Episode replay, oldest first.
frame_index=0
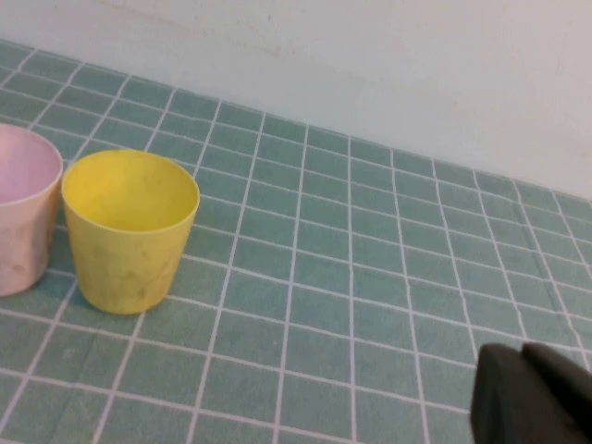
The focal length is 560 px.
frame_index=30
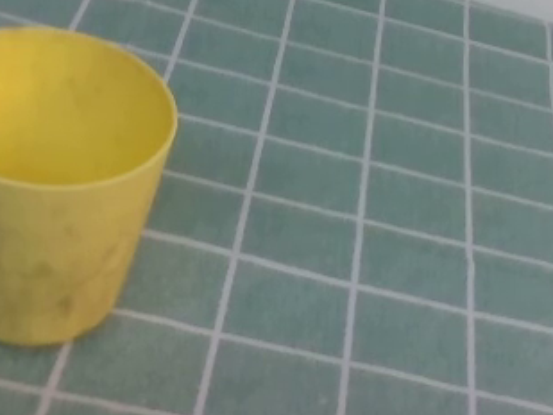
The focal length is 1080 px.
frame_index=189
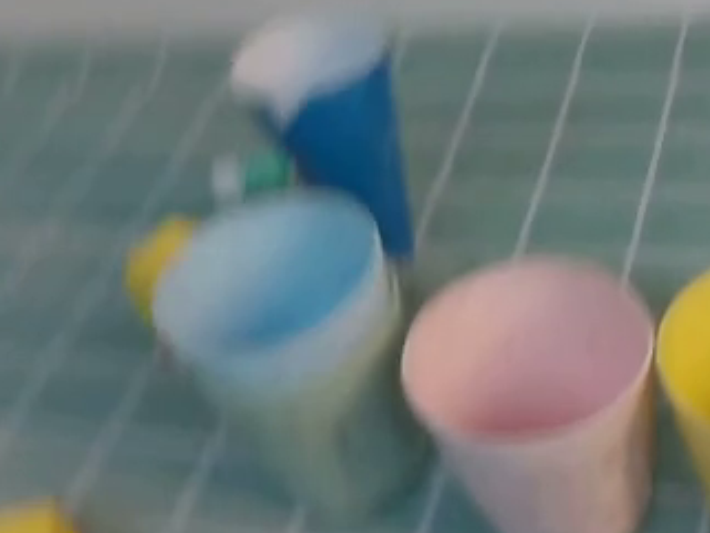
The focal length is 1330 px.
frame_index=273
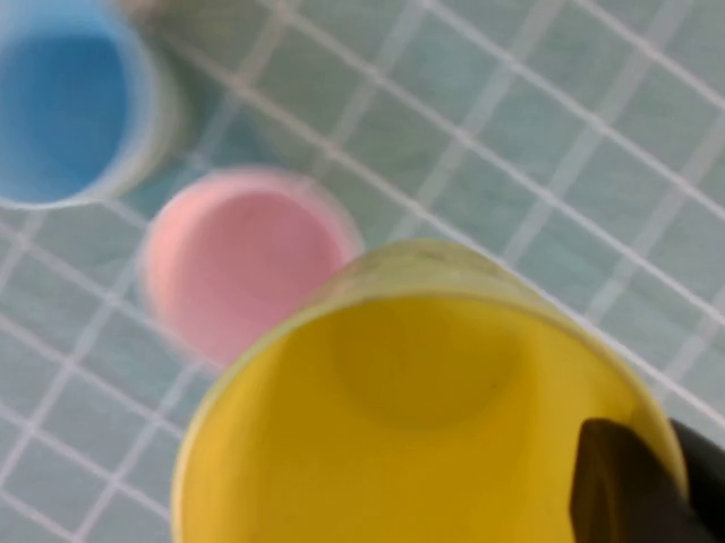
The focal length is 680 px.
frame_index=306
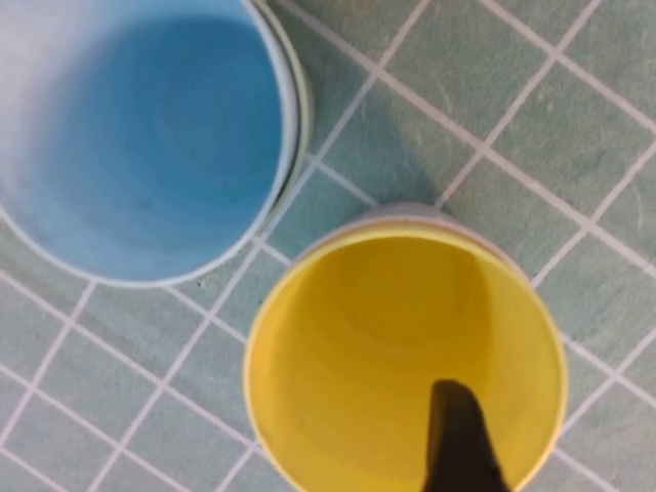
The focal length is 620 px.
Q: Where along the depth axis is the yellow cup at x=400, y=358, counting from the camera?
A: Approx. 25.0 cm
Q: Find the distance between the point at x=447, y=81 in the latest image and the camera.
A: Approx. 22.4 cm
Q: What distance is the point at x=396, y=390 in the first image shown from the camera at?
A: Approx. 35.8 cm
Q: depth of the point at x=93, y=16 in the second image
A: Approx. 48.4 cm
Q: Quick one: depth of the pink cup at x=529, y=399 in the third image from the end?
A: Approx. 44.8 cm
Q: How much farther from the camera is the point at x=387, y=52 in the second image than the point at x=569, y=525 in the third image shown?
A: 10.4 cm
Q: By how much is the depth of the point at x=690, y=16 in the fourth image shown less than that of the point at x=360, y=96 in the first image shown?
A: 24.2 cm
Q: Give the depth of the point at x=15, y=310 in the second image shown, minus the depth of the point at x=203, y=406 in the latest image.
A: 6.3 cm
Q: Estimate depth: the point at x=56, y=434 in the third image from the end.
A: Approx. 54.0 cm
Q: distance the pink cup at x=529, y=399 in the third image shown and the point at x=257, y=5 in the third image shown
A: Approx. 34.2 cm
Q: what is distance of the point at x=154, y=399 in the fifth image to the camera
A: Approx. 27.6 cm
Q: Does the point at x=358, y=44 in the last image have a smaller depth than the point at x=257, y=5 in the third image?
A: Yep
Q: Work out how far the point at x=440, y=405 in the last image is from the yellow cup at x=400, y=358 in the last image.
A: Approx. 15.0 cm
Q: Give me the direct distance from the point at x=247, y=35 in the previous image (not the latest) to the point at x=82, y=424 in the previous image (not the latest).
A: Approx. 20.3 cm
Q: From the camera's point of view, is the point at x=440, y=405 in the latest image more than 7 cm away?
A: Yep
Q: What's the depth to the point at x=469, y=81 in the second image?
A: Approx. 51.3 cm
